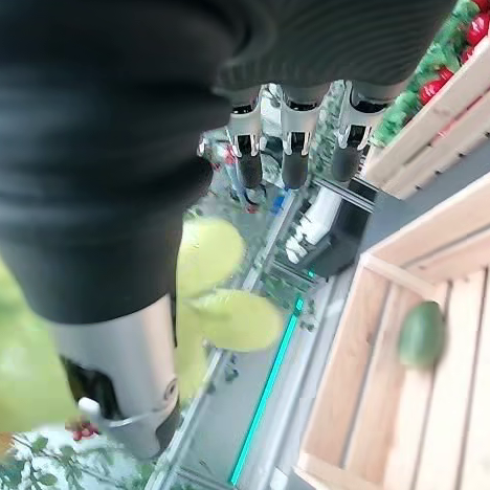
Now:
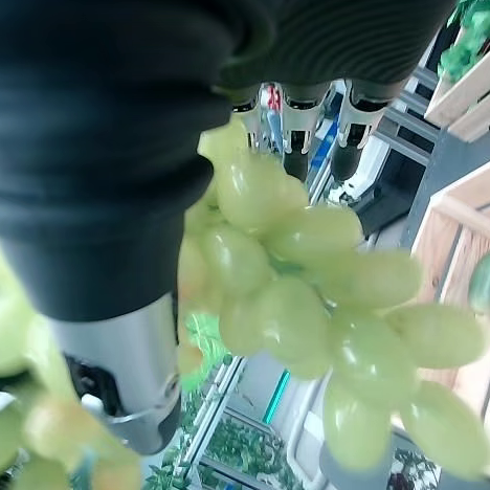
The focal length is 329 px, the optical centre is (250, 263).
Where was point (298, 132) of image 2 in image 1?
on the gripper
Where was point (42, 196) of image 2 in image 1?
on the gripper
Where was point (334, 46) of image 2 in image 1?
on the gripper
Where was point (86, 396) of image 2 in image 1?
on the gripper
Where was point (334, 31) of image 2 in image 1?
on the gripper
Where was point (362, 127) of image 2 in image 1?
on the gripper
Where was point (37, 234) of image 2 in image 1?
on the gripper
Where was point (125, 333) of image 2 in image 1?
on the gripper
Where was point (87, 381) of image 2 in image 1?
on the gripper
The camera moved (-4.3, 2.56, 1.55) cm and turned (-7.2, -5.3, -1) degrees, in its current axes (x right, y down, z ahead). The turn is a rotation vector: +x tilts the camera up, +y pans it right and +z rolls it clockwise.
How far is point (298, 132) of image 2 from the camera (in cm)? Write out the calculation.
Match in image 1: it moves with the camera, so can't triangulate
Estimated depth ≈ 17.0 cm
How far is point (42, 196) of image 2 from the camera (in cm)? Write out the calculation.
Match in image 1: it moves with the camera, so can't triangulate
Estimated depth ≈ 5.1 cm
